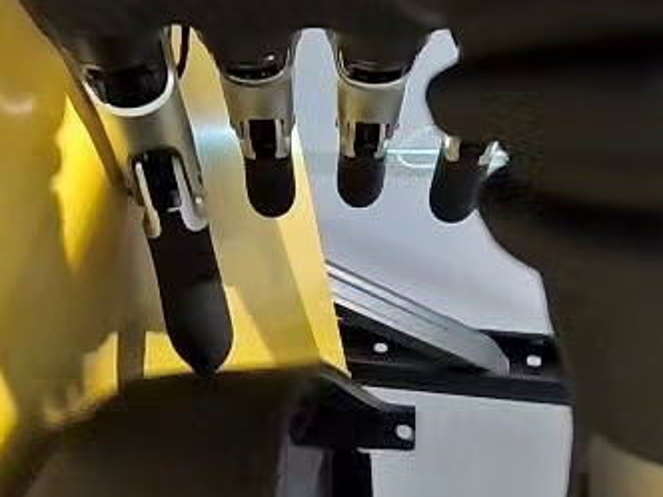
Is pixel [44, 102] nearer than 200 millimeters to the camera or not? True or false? True.
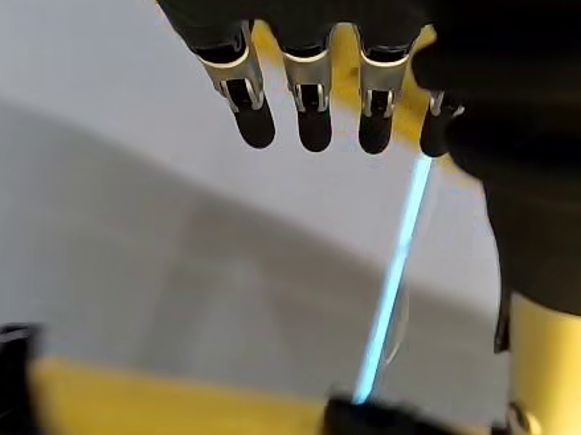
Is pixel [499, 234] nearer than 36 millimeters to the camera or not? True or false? False.
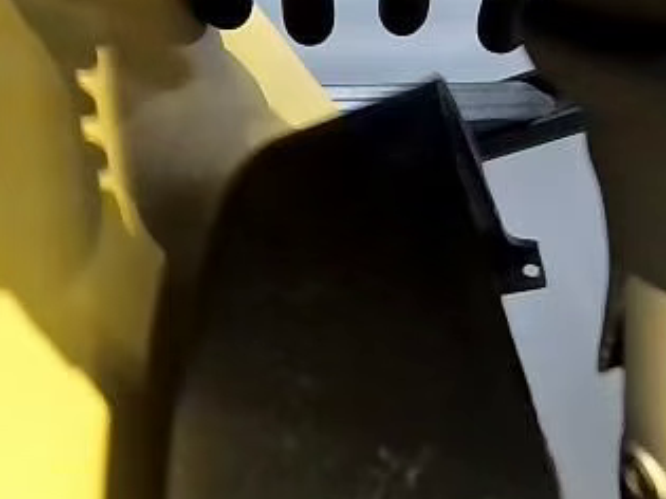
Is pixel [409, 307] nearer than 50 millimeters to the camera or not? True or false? False.
